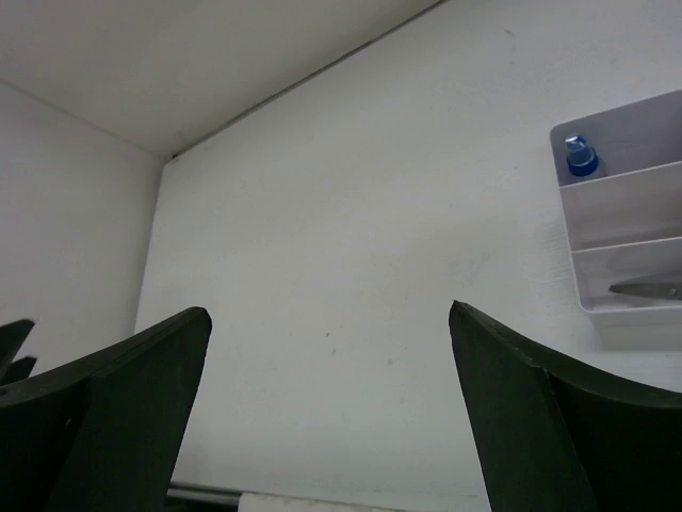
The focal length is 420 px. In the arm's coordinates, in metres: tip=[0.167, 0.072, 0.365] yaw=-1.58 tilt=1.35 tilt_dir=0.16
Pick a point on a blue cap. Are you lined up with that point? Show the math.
Blue cap: at (583, 162)
Going straight down, the gripper lands at: (552, 396)
Error right in the picture: about 0.083 m
Error up in the picture: about 0.171 m
Picture right, in the arm's axes = (cos(yaw), sin(yaw)) = (cos(-1.58), sin(-1.58)) = (-0.009, -1.000)
Picture up, in the arm's axes = (-sin(yaw), cos(yaw)) = (1.000, -0.009)
Move = error right * picture right + error up * picture up = 0.083 * (-0.009, -1.000) + 0.171 * (1.000, -0.009) = (0.170, -0.085) m
New position = tip + move = (0.167, 0.072) + (0.170, -0.085) = (0.337, -0.013) m
Distance to move = sqrt(0.170^2 + (-0.085)^2) = 0.190 m
Lined up (within 0.02 m)? 0.190 >= 0.02, so no
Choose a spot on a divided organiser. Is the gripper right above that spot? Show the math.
Divided organiser: at (621, 213)
Going straight down, the gripper lands at: (552, 396)
Error right in the picture: about 0.099 m
Error up in the picture: about 0.143 m
Picture right, in the arm's axes = (cos(yaw), sin(yaw)) = (cos(-1.58), sin(-1.58)) = (-0.009, -1.000)
Picture up, in the arm's axes = (-sin(yaw), cos(yaw)) = (1.000, -0.009)
Move = error right * picture right + error up * picture up = 0.099 * (-0.009, -1.000) + 0.143 * (1.000, -0.009) = (0.142, -0.100) m
New position = tip + move = (0.167, 0.072) + (0.142, -0.100) = (0.309, -0.028) m
Distance to move = sqrt(0.142^2 + (-0.100)^2) = 0.174 m
Lined up (within 0.02 m)? 0.174 >= 0.02, so no
